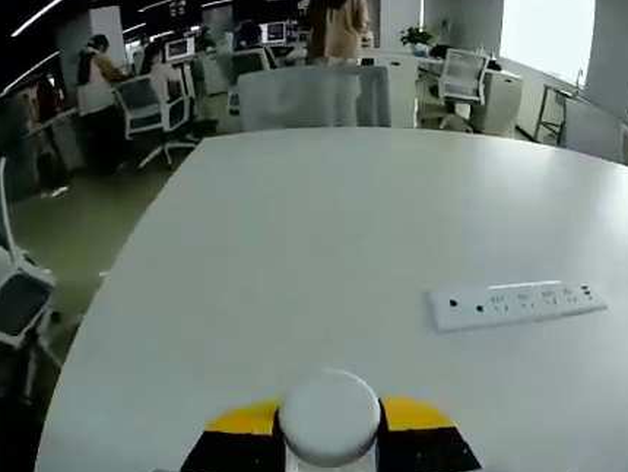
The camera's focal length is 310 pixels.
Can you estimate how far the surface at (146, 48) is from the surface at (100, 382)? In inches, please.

117.8 in

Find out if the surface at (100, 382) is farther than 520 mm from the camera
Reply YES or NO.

NO

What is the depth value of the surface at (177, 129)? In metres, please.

2.588 m

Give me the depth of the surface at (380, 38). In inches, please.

172.6 in

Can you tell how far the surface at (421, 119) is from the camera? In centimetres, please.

310.5 cm

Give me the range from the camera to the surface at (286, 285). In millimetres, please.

359 mm

